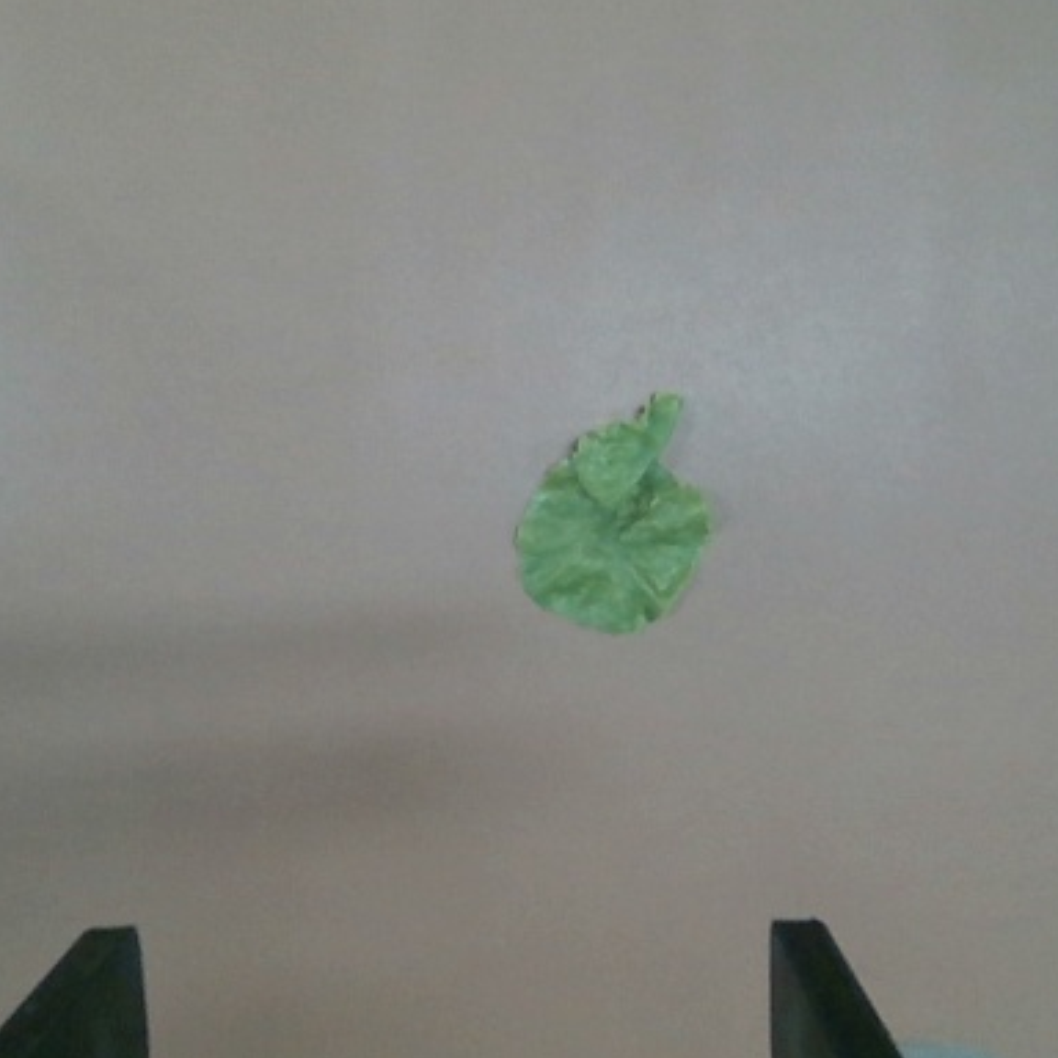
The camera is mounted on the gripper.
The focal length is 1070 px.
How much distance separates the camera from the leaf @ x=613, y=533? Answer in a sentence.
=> The leaf @ x=613, y=533 sits about 62.6 centimeters away.
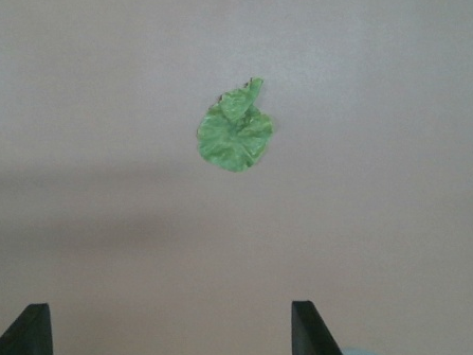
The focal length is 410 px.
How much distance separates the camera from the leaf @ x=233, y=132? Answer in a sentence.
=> The leaf @ x=233, y=132 sits about 61.7 centimeters away.
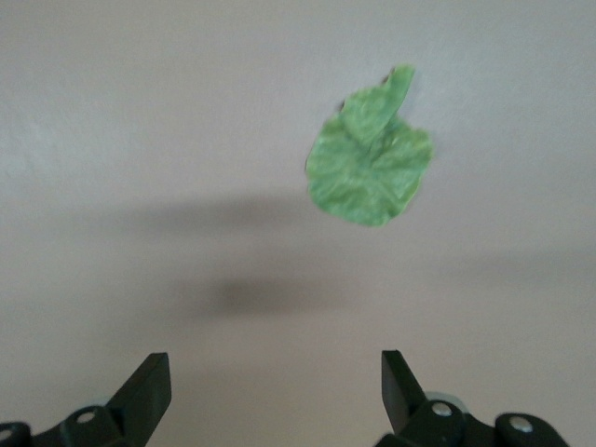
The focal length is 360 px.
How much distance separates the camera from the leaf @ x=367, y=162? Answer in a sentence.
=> The leaf @ x=367, y=162 sits about 32.8 centimeters away.
